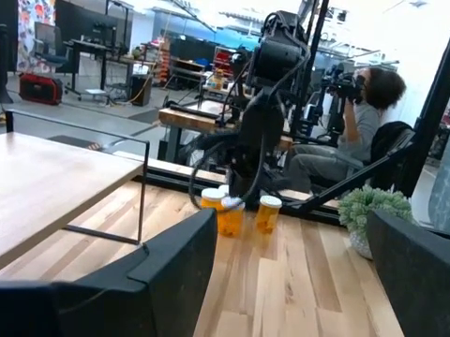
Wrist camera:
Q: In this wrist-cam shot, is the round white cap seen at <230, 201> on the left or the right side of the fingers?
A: left
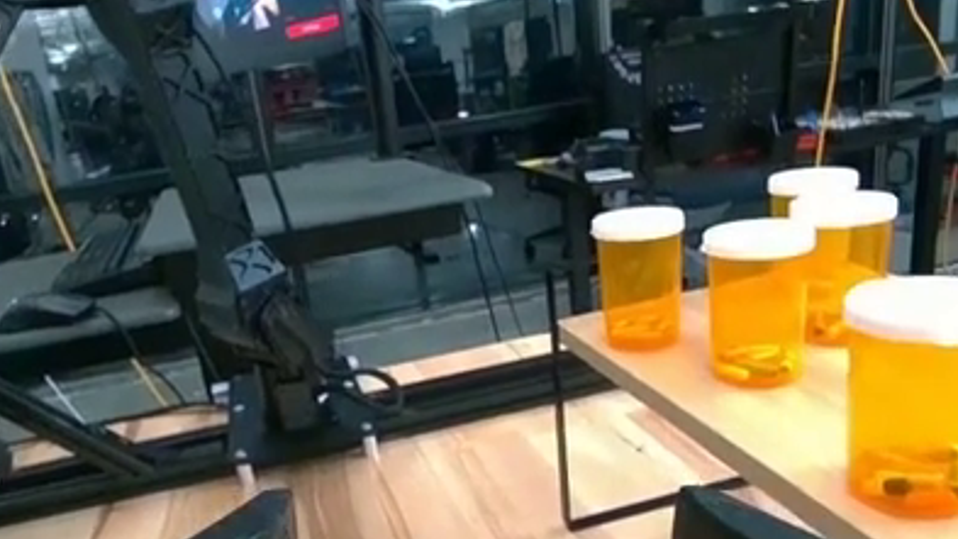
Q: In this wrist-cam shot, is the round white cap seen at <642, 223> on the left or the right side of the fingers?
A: right
